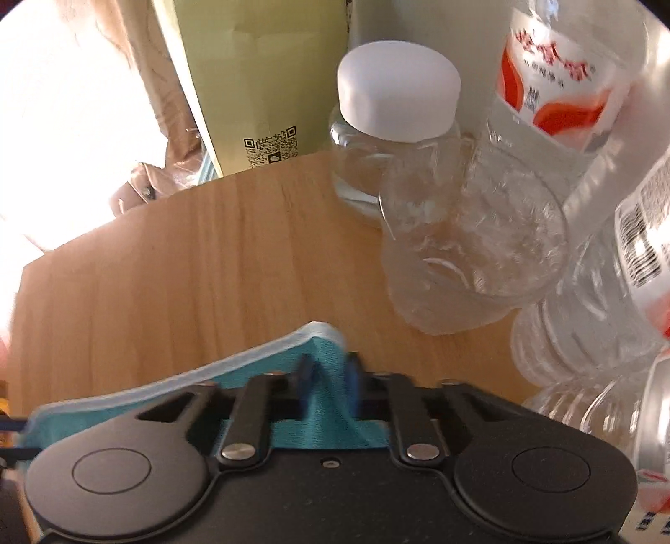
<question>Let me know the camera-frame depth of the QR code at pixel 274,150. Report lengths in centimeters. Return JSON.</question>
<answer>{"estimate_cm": 25.1}</answer>
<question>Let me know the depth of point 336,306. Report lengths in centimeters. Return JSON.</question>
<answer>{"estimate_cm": 18.2}</answer>
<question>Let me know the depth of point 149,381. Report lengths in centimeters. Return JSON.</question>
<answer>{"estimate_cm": 16.9}</answer>
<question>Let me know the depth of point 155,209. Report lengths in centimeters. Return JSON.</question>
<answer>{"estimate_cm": 22.5}</answer>
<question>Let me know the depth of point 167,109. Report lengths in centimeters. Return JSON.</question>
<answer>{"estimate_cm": 54.9}</answer>
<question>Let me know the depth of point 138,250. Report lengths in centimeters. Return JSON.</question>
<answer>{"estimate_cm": 21.0}</answer>
